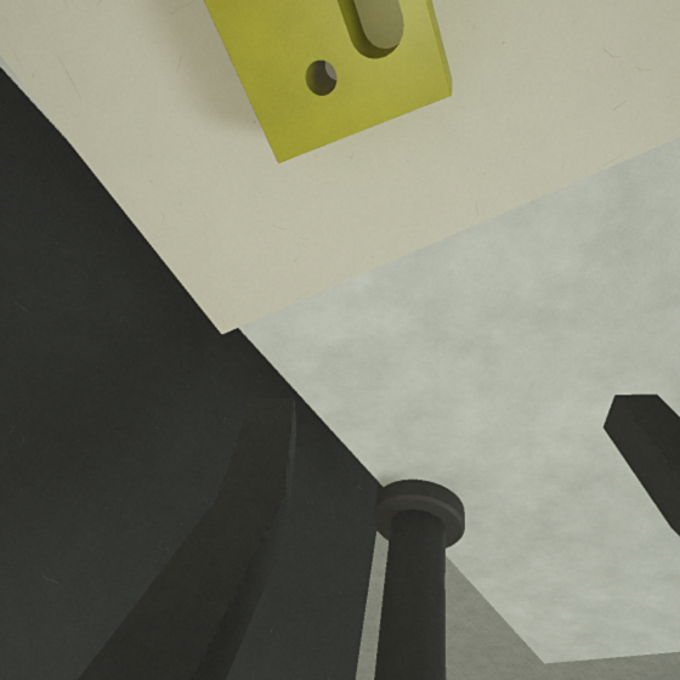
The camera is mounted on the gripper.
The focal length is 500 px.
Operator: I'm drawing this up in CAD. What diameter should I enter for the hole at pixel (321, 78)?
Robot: 1.6 centimeters
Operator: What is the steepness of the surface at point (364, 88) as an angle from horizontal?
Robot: 0°
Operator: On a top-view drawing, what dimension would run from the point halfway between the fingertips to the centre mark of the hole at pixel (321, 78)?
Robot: 7.6 centimeters
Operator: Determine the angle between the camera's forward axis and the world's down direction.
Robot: 37°
